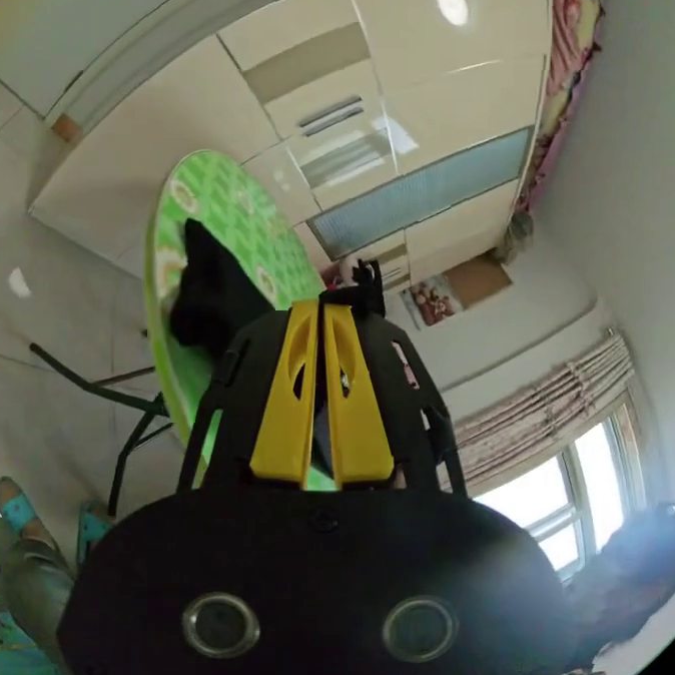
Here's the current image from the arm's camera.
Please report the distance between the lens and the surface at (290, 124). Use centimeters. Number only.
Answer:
92.6
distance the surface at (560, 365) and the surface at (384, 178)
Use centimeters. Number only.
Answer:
264.5
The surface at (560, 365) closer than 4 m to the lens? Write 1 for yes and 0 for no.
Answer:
1
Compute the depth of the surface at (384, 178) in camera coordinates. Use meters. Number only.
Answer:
1.404
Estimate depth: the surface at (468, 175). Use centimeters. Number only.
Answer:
160.1
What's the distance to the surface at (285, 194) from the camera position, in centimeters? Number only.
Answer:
127.4
